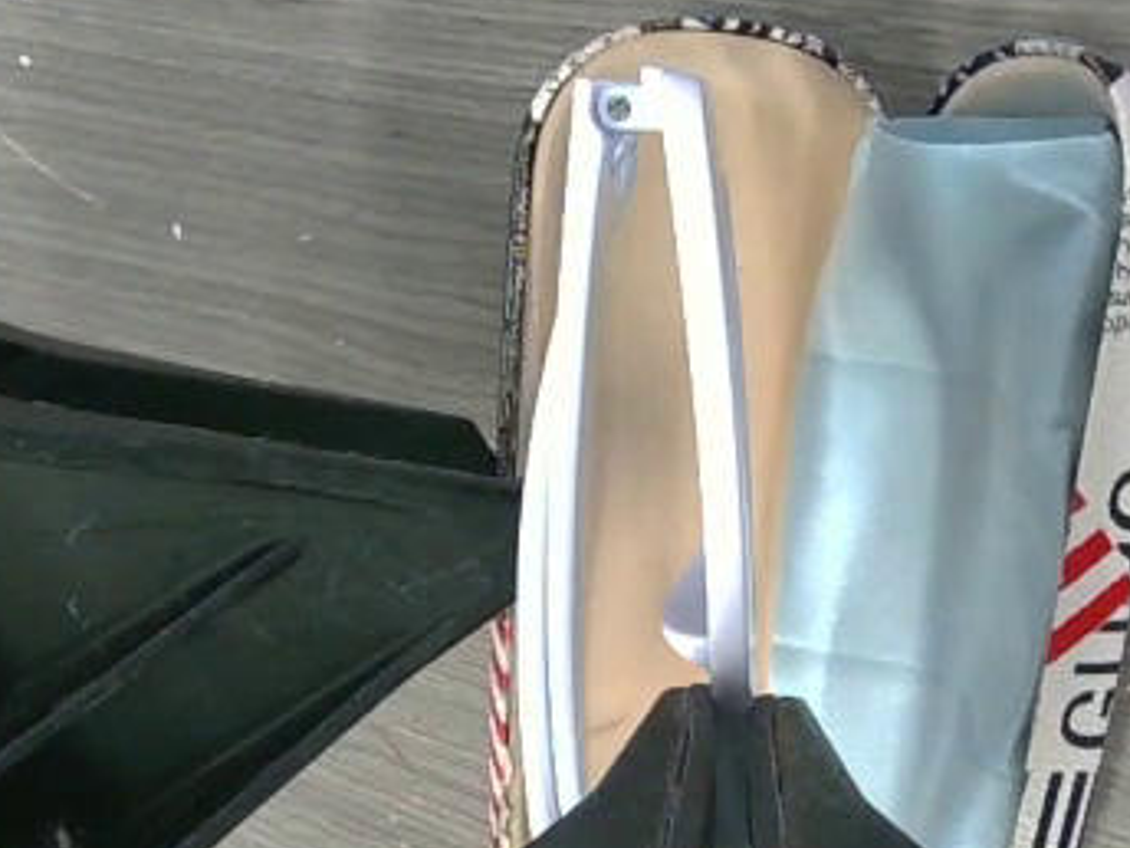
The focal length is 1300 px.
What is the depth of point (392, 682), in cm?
17.3
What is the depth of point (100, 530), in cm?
15.1
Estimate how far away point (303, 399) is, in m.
0.196
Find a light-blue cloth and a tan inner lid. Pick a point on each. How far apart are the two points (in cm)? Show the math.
Light-blue cloth: at (970, 267), depth ≈ 16.3 cm
Tan inner lid: at (786, 113), depth ≈ 17.9 cm
Gap across the image ≈ 3.4 cm
Depth gap = 17.9 - 16.3 = 1.6 cm
Total distance = √(gap across the image² + depth gap²) = √(3.4² + 1.6²) = 3.8 cm
